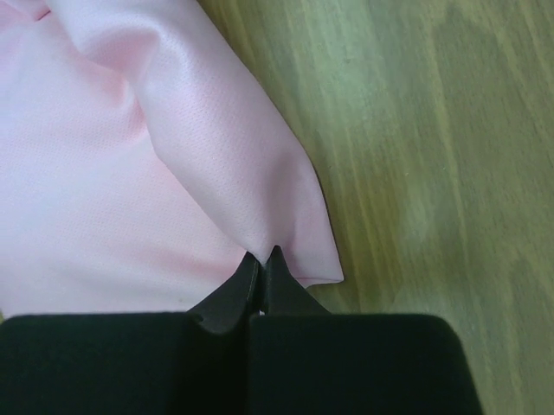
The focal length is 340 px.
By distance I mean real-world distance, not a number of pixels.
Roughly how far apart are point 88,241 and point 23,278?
0.164ft

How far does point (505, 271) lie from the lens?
0.143 metres

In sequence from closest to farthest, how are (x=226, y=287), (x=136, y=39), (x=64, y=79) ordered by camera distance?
(x=226, y=287) → (x=136, y=39) → (x=64, y=79)

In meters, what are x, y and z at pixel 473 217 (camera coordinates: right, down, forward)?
(0.083, 0.003, 0.144)

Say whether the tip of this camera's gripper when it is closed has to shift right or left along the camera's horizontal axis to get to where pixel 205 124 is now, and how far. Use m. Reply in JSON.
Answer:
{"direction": "left", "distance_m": 0.020}

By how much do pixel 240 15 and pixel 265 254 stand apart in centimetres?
11.2

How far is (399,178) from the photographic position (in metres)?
0.149

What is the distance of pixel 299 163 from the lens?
0.496 feet

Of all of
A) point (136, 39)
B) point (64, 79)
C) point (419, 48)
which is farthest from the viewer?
point (64, 79)

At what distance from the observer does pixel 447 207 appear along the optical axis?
0.146 metres

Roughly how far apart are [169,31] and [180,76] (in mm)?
16

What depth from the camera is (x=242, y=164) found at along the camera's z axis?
12.3 cm

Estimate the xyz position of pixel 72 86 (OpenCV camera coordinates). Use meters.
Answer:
(-0.100, -0.059, 0.162)

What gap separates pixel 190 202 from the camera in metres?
0.161

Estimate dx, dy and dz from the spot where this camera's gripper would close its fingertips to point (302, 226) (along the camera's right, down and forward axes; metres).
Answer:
(0.016, -0.012, 0.001)

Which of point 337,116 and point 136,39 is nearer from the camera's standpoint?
point 136,39

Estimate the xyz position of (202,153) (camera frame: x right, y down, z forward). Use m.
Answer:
(-0.027, -0.020, 0.120)

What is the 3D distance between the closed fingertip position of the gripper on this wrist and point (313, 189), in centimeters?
3.6

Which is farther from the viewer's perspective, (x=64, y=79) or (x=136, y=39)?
(x=64, y=79)

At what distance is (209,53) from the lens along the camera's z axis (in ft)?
0.400

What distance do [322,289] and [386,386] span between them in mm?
138

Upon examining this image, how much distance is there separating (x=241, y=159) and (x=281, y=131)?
0.089 feet

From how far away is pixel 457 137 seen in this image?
14.1 centimetres

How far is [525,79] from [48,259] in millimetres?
235

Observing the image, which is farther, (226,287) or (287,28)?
(287,28)

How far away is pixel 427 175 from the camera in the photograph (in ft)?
0.480

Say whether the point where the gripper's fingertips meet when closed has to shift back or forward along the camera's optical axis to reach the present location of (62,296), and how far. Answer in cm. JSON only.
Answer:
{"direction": "forward", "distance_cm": 3.2}
